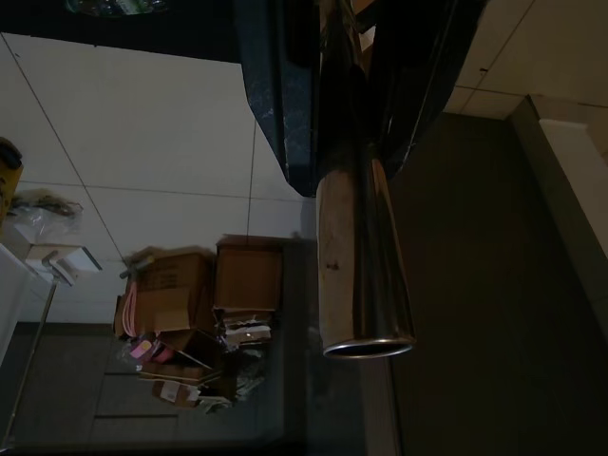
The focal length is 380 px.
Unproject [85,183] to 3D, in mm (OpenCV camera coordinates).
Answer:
(-685, -169, 1189)

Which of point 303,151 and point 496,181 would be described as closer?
point 303,151

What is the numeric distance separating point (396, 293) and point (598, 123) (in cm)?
129.7

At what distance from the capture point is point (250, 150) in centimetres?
108.6

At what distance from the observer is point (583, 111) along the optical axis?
992 mm

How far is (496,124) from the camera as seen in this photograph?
99.2 cm

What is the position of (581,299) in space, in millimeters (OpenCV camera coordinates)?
(579, 129, 772)

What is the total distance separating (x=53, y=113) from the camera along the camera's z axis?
0.948 metres

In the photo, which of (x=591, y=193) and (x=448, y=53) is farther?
(x=591, y=193)

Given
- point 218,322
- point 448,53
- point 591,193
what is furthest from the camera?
point 218,322

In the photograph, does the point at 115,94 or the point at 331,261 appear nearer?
the point at 331,261

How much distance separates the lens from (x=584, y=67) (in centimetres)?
88.2

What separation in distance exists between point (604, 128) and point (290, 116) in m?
1.327

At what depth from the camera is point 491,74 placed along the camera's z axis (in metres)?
0.891

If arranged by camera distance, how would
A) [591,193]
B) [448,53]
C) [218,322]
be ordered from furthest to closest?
[218,322] > [591,193] > [448,53]

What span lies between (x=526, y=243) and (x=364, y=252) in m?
0.885

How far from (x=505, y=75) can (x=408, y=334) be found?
1036 millimetres

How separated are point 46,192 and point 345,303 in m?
1.429

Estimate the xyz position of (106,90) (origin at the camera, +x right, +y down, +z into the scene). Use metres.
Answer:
(-0.468, -0.351, 0.897)

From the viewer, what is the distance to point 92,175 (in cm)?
115.5

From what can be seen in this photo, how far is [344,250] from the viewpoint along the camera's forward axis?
0.068 metres

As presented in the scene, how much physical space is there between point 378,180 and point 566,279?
2.968 ft

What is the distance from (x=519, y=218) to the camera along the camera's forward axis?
2.764ft
